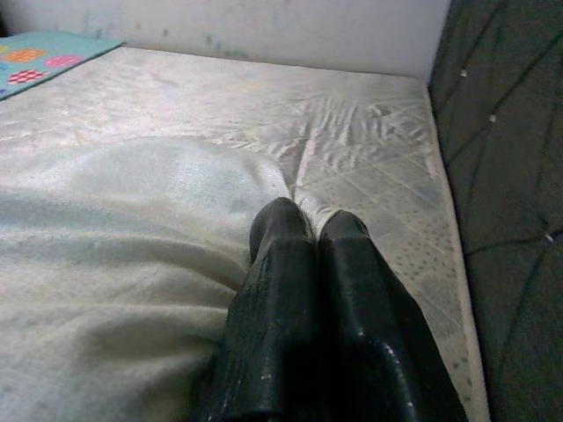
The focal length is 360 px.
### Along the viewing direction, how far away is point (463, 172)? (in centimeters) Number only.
67.4

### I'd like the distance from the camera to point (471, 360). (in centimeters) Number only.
46.0

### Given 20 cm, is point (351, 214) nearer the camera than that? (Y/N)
Y.

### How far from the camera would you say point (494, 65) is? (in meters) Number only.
0.607

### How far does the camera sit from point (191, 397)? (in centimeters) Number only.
6.1

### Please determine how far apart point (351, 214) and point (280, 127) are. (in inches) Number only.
33.7

